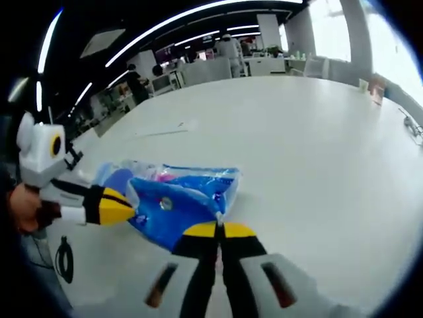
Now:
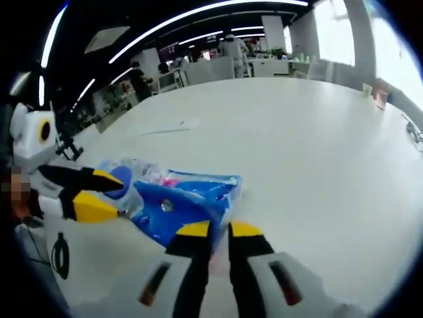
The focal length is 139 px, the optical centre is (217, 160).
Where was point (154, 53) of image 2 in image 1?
[151, 55]
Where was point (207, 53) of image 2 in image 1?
[203, 53]
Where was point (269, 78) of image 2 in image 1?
[266, 77]
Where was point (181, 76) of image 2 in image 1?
[178, 77]
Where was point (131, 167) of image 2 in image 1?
[132, 169]
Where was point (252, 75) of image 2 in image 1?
[249, 74]
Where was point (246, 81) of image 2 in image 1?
[243, 80]
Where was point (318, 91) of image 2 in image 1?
[315, 88]
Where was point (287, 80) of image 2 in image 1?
[284, 78]
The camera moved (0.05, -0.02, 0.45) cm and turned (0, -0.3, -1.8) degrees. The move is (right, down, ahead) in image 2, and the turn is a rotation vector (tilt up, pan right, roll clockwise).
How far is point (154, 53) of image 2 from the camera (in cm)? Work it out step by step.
Same point in image 1: (151, 55)
Lens distortion: too large to triangulate
Depth by eye: about 398.4 cm
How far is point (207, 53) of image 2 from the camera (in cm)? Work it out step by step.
Same point in image 1: (203, 53)
Lens distortion: too large to triangulate
Depth by eye: about 240.2 cm
